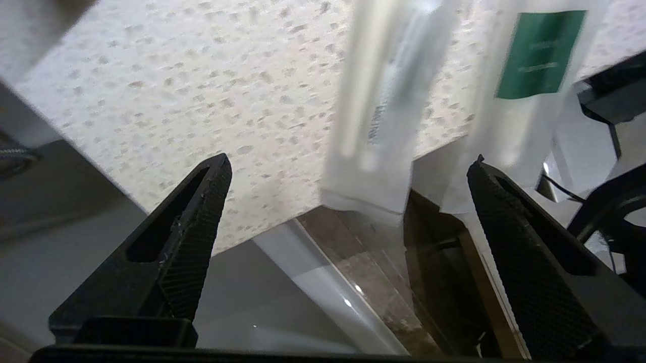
Does the surface at (442, 79) fall at a range of less than 25 cm from the camera? Reply YES or NO.
YES
What depth would a depth sensor at the camera report for the surface at (369, 64)? Give it in cm.
12.3 cm
closer one? the surface at (341, 161) / the surface at (14, 236)
the surface at (341, 161)
Answer this for the image: the surface at (546, 60) closer to the camera than the surface at (262, 184)? Reply YES or NO.
YES
i need the depth for the surface at (241, 126)
Give it in cm.
15.1 cm
Say how far the surface at (262, 184) is from the surface at (442, 79). Give it in cm.
9.7 cm
How far from the surface at (369, 64) is the surface at (241, 126)? Give it in cm.
6.4 cm
